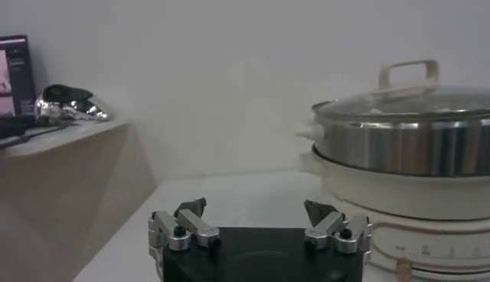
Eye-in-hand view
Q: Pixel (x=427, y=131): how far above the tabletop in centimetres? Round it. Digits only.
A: 21
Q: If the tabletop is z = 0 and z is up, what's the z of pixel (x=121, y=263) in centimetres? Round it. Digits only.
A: 0
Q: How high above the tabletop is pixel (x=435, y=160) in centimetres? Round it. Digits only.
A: 18
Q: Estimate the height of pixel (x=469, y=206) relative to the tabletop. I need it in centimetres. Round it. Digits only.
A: 12
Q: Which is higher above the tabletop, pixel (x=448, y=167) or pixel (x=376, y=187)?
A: pixel (x=448, y=167)
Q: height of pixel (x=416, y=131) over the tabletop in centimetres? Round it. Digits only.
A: 21
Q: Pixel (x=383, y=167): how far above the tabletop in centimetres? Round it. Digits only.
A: 16
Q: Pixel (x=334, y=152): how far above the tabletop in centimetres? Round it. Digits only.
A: 17
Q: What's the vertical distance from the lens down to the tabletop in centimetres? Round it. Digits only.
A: 29
